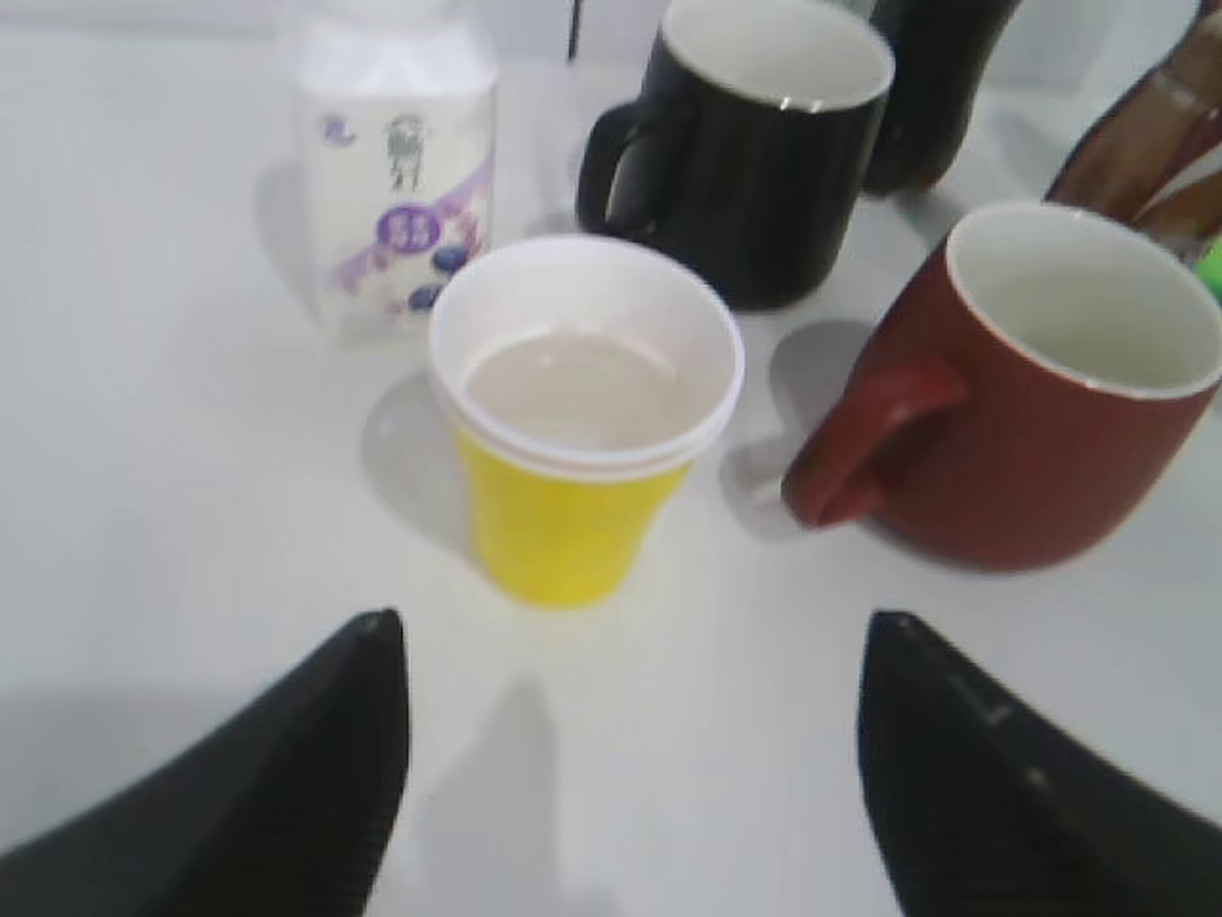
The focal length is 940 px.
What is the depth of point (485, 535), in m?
0.242
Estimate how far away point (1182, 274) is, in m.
0.264
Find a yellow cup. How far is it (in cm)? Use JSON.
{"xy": [566, 514], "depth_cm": 21.0}
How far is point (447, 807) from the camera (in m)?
0.220
